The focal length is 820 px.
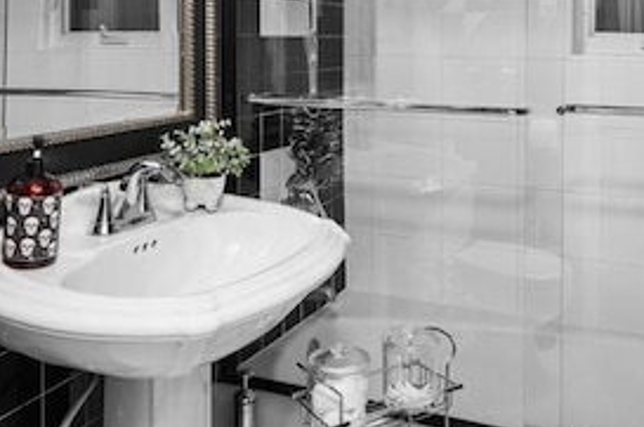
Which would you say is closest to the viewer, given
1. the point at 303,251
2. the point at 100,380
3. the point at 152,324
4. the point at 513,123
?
the point at 152,324

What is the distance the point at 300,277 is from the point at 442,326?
3.78 ft

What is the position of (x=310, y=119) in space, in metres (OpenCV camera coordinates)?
(-0.03, -0.27, 2.32)

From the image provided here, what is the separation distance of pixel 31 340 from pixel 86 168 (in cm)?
50

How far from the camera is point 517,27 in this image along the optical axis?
2.27 meters

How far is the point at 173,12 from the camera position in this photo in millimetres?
1896

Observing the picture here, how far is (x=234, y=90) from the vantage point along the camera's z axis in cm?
214

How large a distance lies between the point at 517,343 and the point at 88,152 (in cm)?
130

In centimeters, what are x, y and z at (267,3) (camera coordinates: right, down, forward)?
(-15, -58, 221)

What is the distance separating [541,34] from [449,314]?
859mm

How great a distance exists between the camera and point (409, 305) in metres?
2.45

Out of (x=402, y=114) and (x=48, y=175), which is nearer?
(x=48, y=175)

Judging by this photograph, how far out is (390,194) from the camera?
8.01ft

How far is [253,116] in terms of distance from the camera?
2.21 meters

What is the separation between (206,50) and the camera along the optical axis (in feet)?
6.60

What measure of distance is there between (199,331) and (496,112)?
4.36ft

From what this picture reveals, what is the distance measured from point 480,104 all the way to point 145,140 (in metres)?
0.96

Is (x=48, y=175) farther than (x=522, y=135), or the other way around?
(x=522, y=135)

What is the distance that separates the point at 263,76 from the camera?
222 centimetres

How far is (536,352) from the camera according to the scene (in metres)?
2.31

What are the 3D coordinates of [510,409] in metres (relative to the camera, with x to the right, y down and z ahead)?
(0.50, 0.51, 2.19)

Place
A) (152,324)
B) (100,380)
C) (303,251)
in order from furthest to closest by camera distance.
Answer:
(100,380) > (303,251) > (152,324)

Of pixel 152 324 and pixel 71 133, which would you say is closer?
pixel 152 324
